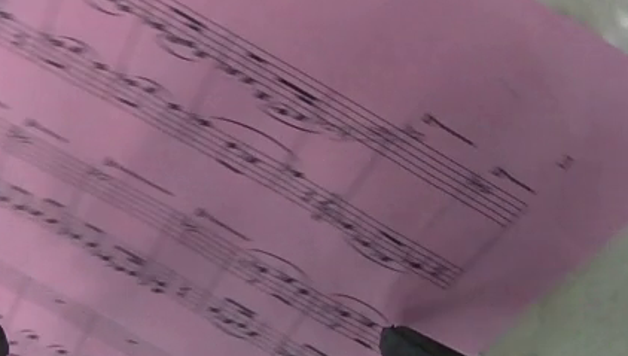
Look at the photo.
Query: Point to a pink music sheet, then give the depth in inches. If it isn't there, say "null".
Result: [128, 125], 5.8 inches
